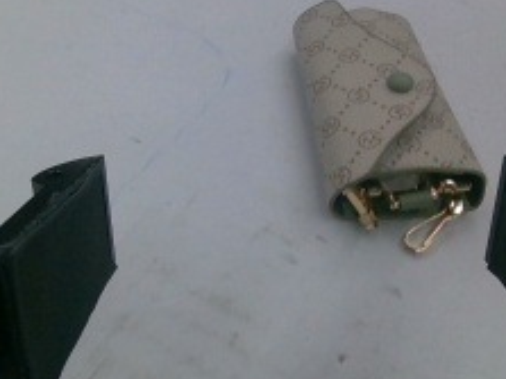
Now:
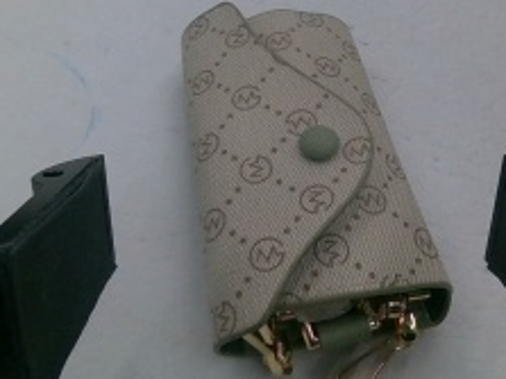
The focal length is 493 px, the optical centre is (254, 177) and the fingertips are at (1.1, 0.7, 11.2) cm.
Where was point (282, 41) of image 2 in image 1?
[369, 26]
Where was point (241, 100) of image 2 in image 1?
[345, 57]
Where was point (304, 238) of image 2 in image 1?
[393, 131]
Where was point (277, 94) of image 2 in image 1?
[370, 54]
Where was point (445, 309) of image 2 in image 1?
[481, 198]
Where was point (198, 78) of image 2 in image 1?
[311, 46]
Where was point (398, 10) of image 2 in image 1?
[442, 23]
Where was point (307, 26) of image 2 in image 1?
[385, 19]
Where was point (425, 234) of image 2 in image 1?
[468, 145]
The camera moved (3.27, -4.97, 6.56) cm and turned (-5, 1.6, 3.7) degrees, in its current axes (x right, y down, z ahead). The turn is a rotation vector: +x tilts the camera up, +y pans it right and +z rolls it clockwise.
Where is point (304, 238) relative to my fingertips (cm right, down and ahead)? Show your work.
Match in image 1: (393, 131)
Lens distortion: small
Corrected for the turn = (393, 131) rotated by (5, -1.6, -3.7) degrees = (375, 79)
Shift in y = 79 − 238 = -159 px
Pixels from centre = 79 − 177 = -98 px
Depth = (focal length × move down − pixels from centre × move ahead) / shift = (493 × (-4.97) − (-98) × 6.56) / (-159) = (-2450.21 − (-642.88)) / (-159) = -1807.33 / (-159) = 11.4 cm
Right of the camera = (x − centre x) × depth / focal length = (304 − 254) × 11.4 / 493 = 1.2 cm
Down from the camera = (y − centre y) × depth / focal length = (238 − 177) × 11.4 / 493 = 1.4 cm
From the fingertips = (right, down, depth) − fingertips = (1.2, 1.4, 11.4) − (1.1, 0.7, 11.2) = (0.1, 0.7, 0.2) cm
Between the fingers? yes
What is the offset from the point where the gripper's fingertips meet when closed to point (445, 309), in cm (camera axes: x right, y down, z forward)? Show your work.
Match in image 1: (481, 198)
Lens distortion: small
Corrected for the turn = (481, 198) rotated by (5, -1.6, -3.7) degrees = (464, 141)
Shift in y = 141 − 309 = -168 px
Pixels from centre = 141 − 177 = -36 px
Depth = (focal length × move down − pixels from centre × move ahead) / shift = (493 × (-4.97) − (-36) × 6.56) / (-168) = (-2450.21 − (-236.16)) / (-168) = -2214.05 / (-168) = 13.2 cm
Right of the camera = (x − centre x) × depth / focal length = (445 − 254) × 13.2 / 493 = 5.1 cm
Down from the camera = (y − centre y) × depth / focal length = (309 − 177) × 13.2 / 493 = 3.5 cm
From the fingertips = (right, down, depth) − fingertips = (5.1, 3.5, 13.2) − (1.1, 0.7, 11.2) = (4.0, 2.8, 2.0) cm
Between the fingers? no
